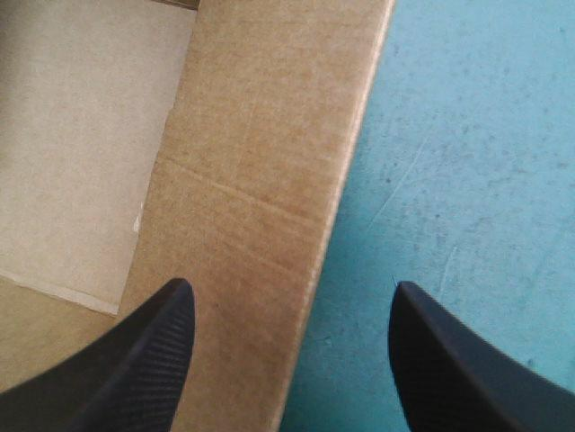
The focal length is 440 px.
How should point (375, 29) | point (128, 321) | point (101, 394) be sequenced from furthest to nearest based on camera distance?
point (375, 29)
point (128, 321)
point (101, 394)

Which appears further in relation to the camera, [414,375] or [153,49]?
[153,49]

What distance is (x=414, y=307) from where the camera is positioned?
0.335ft

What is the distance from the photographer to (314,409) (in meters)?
0.241

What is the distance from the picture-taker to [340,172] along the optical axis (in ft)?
0.416

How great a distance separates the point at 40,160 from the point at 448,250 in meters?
0.235

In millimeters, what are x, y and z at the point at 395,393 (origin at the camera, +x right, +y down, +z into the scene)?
(58, 105, 237)

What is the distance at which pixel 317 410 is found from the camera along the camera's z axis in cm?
24.1

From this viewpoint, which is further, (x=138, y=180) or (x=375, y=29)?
(x=138, y=180)

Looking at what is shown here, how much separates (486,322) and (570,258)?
5.3 centimetres

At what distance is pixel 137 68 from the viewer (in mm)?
256

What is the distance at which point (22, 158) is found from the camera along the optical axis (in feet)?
0.858

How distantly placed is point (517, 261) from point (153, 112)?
0.213 metres

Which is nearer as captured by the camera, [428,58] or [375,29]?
[375,29]

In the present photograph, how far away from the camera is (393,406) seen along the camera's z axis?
23.7 centimetres

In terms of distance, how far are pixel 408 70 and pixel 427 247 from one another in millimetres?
96

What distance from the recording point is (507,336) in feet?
0.758

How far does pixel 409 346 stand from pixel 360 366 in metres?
0.146

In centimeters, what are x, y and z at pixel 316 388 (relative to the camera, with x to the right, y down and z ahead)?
(1.6, 10.4, 24.2)

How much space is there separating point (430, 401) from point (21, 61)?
280 mm

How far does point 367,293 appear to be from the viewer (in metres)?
0.240

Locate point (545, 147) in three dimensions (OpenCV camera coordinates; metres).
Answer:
(0.135, -0.025, 0.232)

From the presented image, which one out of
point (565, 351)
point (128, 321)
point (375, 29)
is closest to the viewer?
point (128, 321)
